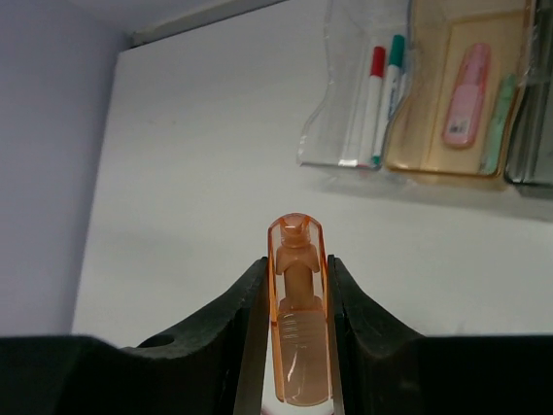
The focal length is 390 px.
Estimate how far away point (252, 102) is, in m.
0.46
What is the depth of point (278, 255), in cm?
14.4
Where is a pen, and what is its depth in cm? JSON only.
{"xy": [374, 86], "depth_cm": 35.8}
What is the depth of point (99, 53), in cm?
64.8
